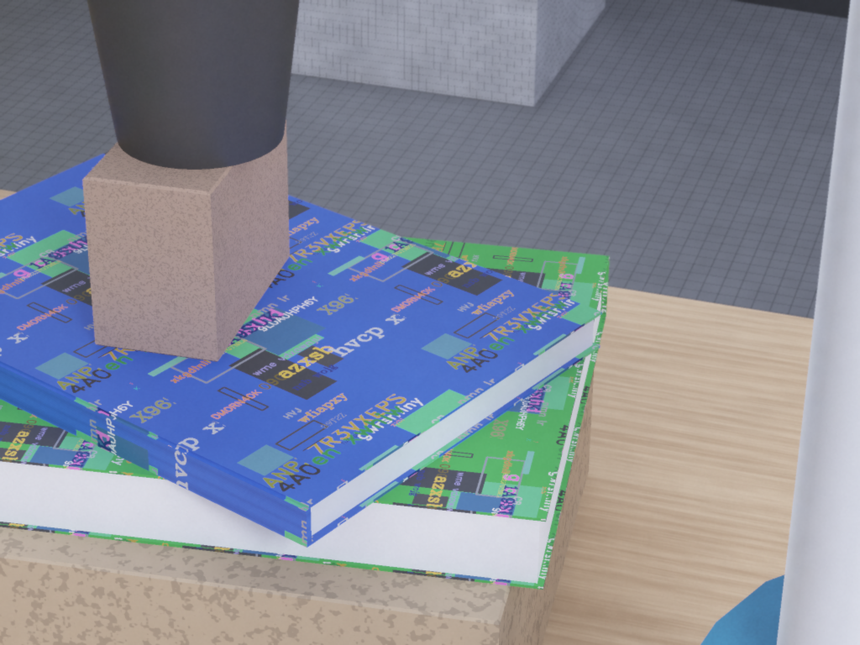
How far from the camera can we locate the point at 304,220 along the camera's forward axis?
76.7 centimetres

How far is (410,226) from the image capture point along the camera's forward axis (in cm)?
303.5

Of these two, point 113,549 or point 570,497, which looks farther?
point 570,497

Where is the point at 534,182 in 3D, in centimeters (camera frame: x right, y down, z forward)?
(15.3, -20.5, 316.2)

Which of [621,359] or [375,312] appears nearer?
[375,312]

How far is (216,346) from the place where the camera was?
0.676 metres

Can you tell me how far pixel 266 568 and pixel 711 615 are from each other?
7.42 inches

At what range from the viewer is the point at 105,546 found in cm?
66.0

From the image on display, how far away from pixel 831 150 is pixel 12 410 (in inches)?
106.59

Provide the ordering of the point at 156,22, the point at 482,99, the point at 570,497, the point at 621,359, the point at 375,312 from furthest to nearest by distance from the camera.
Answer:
the point at 482,99 > the point at 621,359 > the point at 570,497 > the point at 375,312 > the point at 156,22

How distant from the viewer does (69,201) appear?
778 millimetres

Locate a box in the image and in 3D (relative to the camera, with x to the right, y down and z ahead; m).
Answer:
(182,250), at (-0.076, -0.022, 0.662)

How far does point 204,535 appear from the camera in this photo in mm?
657

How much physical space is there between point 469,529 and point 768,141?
2726 mm

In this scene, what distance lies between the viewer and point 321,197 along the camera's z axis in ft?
10.210

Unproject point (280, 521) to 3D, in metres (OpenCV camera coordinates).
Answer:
(-0.043, 0.057, 0.619)

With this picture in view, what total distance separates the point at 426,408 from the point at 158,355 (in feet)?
0.296

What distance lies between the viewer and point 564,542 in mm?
783
